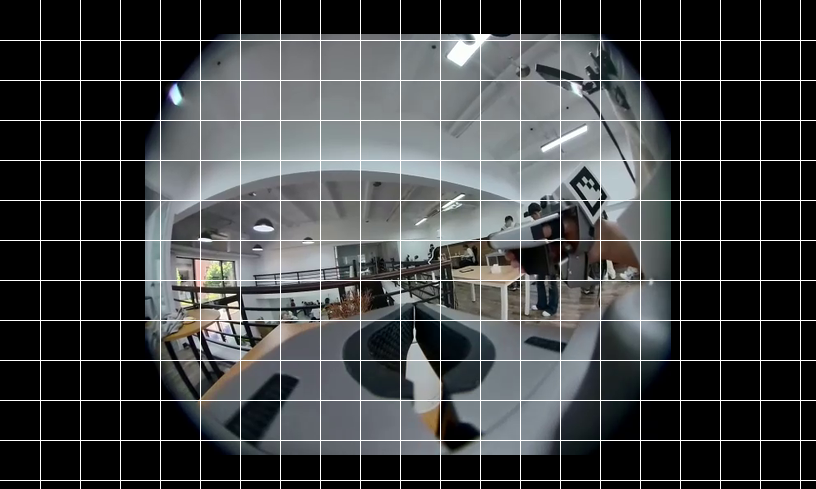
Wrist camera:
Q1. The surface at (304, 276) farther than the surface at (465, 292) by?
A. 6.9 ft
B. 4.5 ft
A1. A.

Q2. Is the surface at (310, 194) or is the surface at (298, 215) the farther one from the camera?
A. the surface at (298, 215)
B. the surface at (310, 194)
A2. A.

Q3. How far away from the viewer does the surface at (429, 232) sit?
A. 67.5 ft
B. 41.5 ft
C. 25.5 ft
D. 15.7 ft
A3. C.

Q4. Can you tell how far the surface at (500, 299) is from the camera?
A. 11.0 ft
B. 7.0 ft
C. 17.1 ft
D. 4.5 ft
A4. B.

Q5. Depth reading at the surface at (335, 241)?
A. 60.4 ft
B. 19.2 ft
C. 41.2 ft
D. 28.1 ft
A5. B.

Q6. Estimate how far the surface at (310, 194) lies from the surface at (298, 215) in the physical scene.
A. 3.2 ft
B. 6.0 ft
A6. B.

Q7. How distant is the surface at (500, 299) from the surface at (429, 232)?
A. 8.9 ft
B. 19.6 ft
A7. B.

